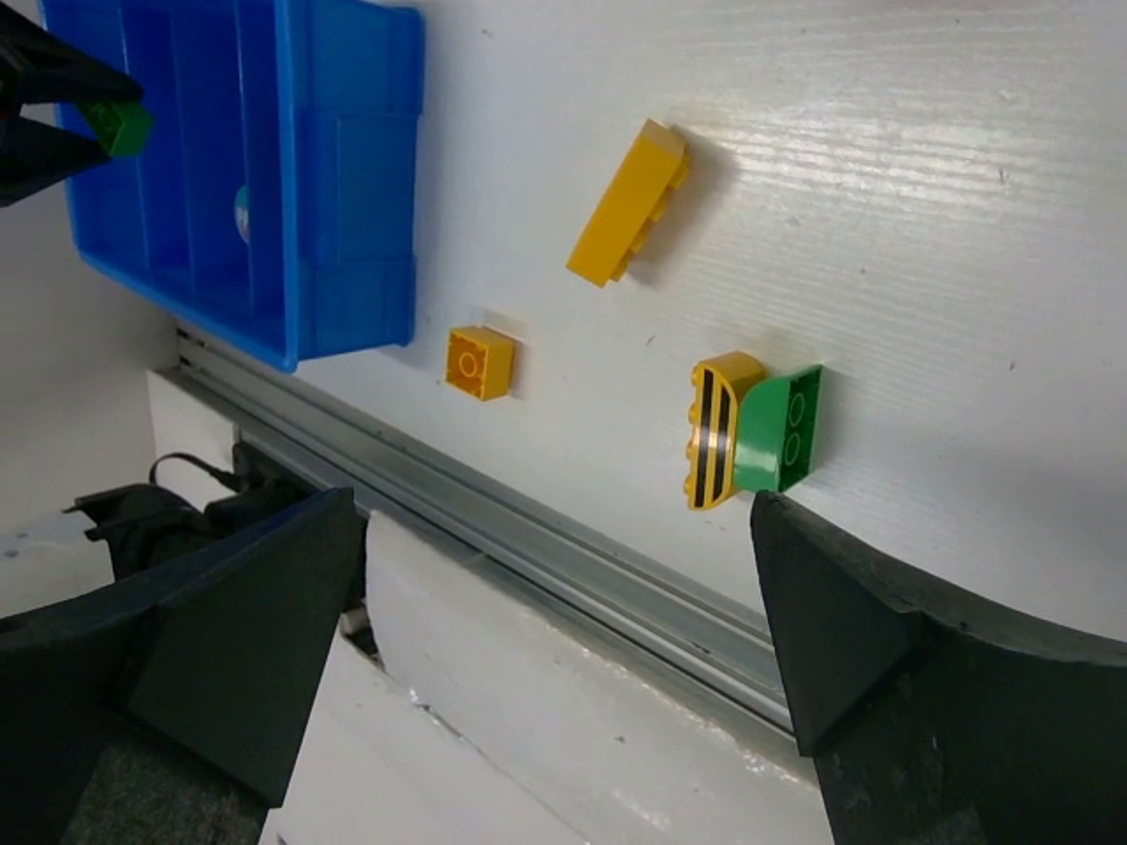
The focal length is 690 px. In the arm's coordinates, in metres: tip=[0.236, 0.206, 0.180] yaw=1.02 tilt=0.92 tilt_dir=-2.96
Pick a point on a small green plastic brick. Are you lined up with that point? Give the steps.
Small green plastic brick: pixel (780, 405)
Going straight down, the gripper lands at: (843, 393)
Offset right in the picture ≈ -0.011 m
Offset up in the picture ≈ -0.001 m
Picture right, in the arm's axes = (cos(yaw), sin(yaw)) = (cos(1.02), sin(1.02)) = (0.523, 0.852)
Picture up, in the arm's axes = (-sin(yaw), cos(yaw)) = (-0.852, 0.523)
Move = offset right × picture right + offset up × picture up = -0.011 × (0.523, 0.852) + (-0.001) × (-0.852, 0.523) = (-0.005, -0.010) m
Target = tip + move = (0.236, 0.206) + (-0.005, -0.010) = (0.231, 0.196) m
Length of the move = √((-0.005)² + (-0.010)²) = 0.011 m
Lined up (within 0.02 m)? 0.011 < 0.02, so yes
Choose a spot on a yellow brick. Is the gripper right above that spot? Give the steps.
Yellow brick: pixel (655, 166)
Going straight down, the gripper lands at: (843, 393)
Offset right in the picture ≈ -0.068 m
Offset up in the picture ≈ 0.085 m
Picture right, in the arm's axes = (cos(yaw), sin(yaw)) = (cos(1.02), sin(1.02)) = (0.523, 0.852)
Picture up, in the arm's axes = (-sin(yaw), cos(yaw)) = (-0.852, 0.523)
Move = offset right × picture right + offset up × picture up = -0.068 × (0.523, 0.852) + 0.085 × (-0.852, 0.523) = (-0.108, -0.013) m
Target = tip + move = (0.236, 0.206) + (-0.108, -0.013) = (0.128, 0.193) m
Length of the move = √((-0.108)² + (-0.013)²) = 0.109 m
Lined up (within 0.02 m)? 0.109 ≥ 0.02, so no
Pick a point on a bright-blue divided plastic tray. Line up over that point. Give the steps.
Bright-blue divided plastic tray: pixel (287, 101)
Going straight down, the gripper lands at: (843, 393)
Offset right in the picture ≈ -0.237 m
Offset up in the picture ≈ 0.122 m
Picture right, in the arm's axes = (cos(yaw), sin(yaw)) = (cos(1.02), sin(1.02)) = (0.523, 0.852)
Picture up, in the arm's axes = (-sin(yaw), cos(yaw)) = (-0.852, 0.523)
Move = offset right × picture right + offset up × picture up = -0.237 × (0.523, 0.852) + 0.122 × (-0.852, 0.523) = (-0.228, -0.138) m
Target = tip + move = (0.236, 0.206) + (-0.228, -0.138) = (0.008, 0.068) m
Length of the move = √((-0.228)² + (-0.138)²) = 0.267 m
Lined up before the move (within 0.02 m)? 0.267 ≥ 0.02, so no
